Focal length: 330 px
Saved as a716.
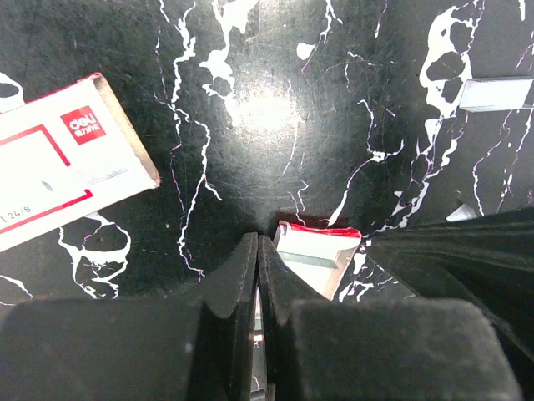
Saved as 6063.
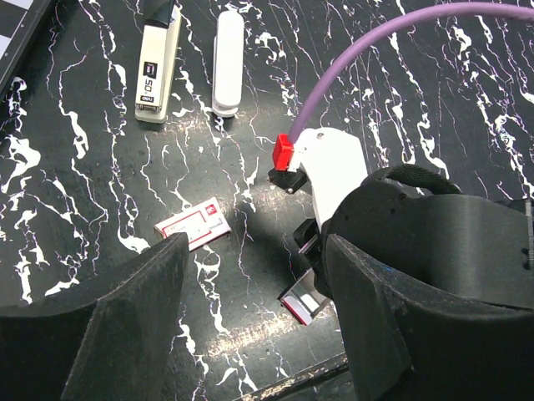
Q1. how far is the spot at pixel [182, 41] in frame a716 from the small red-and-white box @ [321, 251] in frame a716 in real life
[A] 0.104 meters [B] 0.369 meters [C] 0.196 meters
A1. A

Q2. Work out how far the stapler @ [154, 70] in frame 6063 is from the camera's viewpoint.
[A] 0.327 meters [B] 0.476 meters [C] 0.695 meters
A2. A

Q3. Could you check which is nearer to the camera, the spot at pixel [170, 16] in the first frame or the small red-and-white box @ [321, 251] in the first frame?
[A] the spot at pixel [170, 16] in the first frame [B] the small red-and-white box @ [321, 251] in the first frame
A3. A

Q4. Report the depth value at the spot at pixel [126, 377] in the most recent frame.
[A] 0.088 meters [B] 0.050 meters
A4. A

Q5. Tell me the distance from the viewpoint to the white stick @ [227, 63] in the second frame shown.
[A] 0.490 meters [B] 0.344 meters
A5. B

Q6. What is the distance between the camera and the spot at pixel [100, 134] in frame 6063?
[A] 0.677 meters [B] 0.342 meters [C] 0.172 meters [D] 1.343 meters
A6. B

